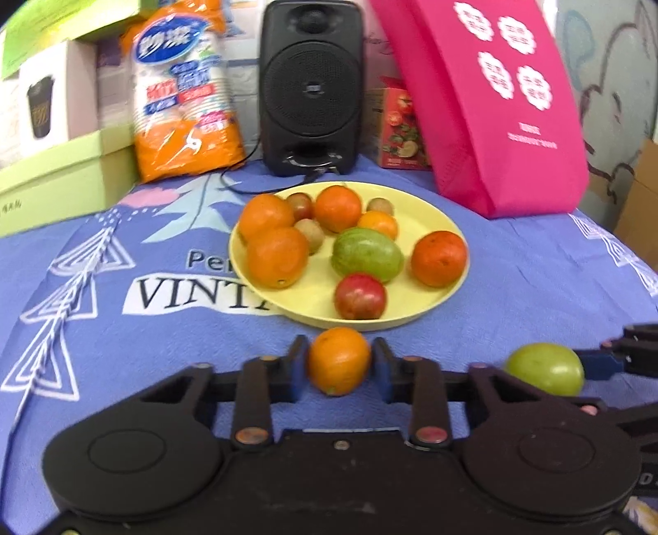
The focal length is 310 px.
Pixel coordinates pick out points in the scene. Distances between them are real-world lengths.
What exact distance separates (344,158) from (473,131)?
0.533 feet

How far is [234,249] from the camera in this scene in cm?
21.1

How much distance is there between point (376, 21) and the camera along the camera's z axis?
35.8cm

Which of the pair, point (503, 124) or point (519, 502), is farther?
point (503, 124)

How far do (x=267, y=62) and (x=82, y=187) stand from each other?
25.6 cm

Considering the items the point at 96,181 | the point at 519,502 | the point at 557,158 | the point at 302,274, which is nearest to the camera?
the point at 519,502

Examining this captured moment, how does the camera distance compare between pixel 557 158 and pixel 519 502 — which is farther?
pixel 557 158

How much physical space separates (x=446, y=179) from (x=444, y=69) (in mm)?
127

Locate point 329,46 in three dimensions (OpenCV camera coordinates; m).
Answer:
(-0.012, -0.256, 0.281)

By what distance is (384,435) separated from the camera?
0.060 meters

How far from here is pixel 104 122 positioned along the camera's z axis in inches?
12.99

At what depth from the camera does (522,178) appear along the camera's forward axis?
12.23 inches

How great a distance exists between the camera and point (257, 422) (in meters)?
0.065

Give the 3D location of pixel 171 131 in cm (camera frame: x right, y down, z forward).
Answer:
(-20.8, -17.3, 31.0)

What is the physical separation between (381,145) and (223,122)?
208mm

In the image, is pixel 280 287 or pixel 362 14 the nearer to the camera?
pixel 280 287

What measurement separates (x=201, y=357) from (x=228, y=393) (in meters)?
0.069

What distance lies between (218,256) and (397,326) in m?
0.139

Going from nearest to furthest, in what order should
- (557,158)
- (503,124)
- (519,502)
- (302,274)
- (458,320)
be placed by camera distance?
(519,502) → (458,320) → (302,274) → (503,124) → (557,158)

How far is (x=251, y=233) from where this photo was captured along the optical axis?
0.705 feet

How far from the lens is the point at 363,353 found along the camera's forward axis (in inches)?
5.21

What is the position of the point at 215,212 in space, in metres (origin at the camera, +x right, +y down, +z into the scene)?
(-0.118, -0.057, 0.273)

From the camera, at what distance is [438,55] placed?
0.263 meters
